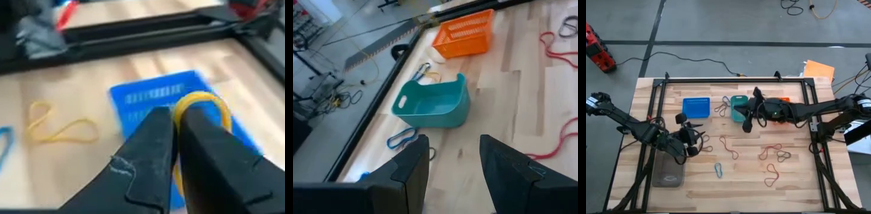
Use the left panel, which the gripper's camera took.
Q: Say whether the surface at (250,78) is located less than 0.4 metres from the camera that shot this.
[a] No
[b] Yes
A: a
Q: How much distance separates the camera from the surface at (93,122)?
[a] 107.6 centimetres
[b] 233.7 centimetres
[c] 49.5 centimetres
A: c
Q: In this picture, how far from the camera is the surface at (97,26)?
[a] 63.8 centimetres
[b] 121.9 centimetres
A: a
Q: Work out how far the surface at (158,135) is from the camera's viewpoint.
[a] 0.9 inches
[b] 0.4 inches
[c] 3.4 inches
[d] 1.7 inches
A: c
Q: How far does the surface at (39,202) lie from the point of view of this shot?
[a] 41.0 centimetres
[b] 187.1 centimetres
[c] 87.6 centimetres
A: a
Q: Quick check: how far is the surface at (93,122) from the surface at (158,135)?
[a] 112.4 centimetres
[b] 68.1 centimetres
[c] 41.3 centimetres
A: c
